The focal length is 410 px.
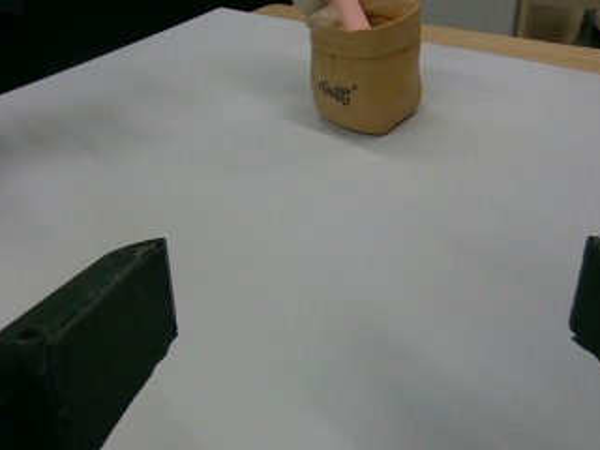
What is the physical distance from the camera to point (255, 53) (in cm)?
47.5

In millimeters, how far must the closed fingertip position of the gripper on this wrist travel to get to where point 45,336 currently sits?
75

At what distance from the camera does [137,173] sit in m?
0.324

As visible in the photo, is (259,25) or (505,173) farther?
(259,25)

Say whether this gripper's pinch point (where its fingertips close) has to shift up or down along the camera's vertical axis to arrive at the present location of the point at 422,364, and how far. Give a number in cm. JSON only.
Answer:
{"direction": "down", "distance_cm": 5.1}

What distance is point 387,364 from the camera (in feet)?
0.548

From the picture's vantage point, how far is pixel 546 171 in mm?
231

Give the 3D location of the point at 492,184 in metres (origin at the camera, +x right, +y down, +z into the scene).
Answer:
(0.114, -0.024, 0.232)

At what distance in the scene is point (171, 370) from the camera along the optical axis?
189 mm

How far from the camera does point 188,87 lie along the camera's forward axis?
0.435 metres

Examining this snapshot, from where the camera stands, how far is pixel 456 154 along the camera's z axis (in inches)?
10.25

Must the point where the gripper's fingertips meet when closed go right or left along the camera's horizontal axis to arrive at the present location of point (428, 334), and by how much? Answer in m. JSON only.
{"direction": "right", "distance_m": 0.037}

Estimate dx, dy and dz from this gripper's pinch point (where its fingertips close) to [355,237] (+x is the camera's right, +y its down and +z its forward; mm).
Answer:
(13, 0, 115)

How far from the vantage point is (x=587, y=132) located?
0.251 meters

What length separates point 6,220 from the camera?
1.020 ft

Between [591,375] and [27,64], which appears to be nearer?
[591,375]

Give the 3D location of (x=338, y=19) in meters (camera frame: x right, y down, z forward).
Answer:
(0.026, -0.138, 0.272)

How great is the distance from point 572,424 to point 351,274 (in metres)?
0.109

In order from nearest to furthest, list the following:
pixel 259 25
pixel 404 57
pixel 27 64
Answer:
pixel 404 57 → pixel 259 25 → pixel 27 64

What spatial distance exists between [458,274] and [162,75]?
41.4 centimetres

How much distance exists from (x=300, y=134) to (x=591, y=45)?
6.070 feet

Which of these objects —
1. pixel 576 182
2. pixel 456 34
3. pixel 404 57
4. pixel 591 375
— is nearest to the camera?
pixel 591 375

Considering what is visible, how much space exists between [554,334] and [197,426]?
0.150 meters

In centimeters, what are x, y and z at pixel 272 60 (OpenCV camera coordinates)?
(-2.9, -17.8, 44.5)

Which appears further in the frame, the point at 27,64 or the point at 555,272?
the point at 27,64

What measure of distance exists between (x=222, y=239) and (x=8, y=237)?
0.159 metres

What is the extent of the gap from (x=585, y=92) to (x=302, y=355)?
0.933ft
